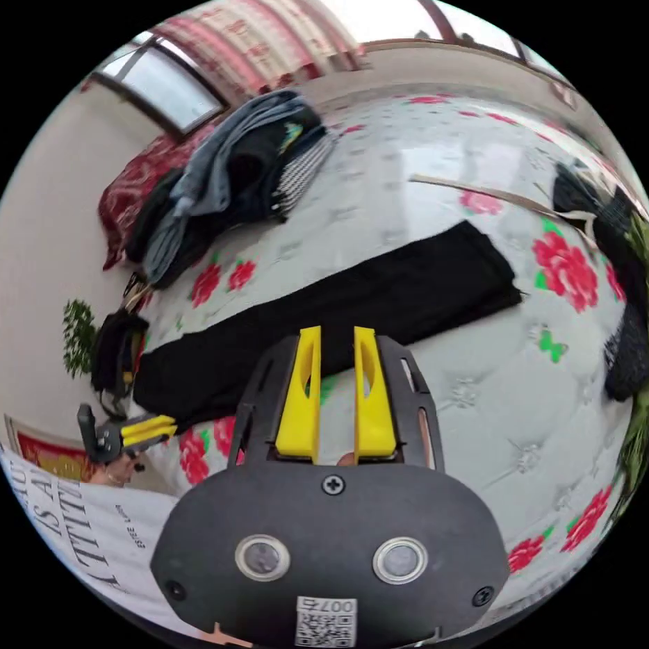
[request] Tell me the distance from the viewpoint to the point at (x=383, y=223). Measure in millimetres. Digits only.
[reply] 318
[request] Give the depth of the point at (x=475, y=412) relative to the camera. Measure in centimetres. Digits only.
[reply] 16.9
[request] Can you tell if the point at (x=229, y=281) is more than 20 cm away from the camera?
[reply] yes
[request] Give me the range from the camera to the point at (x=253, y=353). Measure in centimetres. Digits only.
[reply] 32.0
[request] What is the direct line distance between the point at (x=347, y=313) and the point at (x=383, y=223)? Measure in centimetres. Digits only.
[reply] 18.8
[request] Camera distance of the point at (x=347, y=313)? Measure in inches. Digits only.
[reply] 10.7
